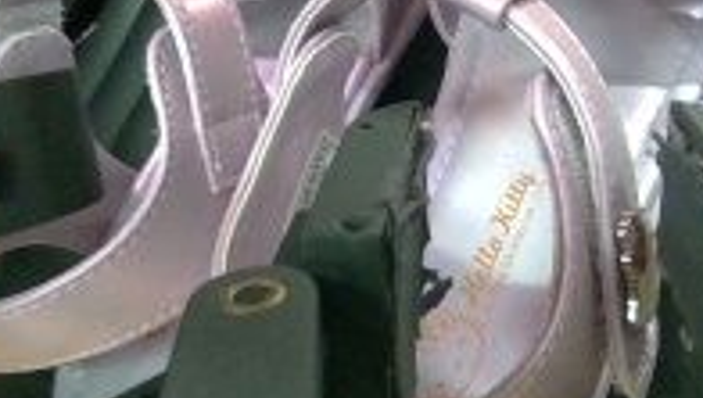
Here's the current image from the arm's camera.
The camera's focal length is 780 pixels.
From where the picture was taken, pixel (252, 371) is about 6 cm away.
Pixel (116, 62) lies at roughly 24 cm from the camera.
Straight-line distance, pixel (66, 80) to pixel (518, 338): 9 cm.
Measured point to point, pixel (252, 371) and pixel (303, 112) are 7 cm apart.
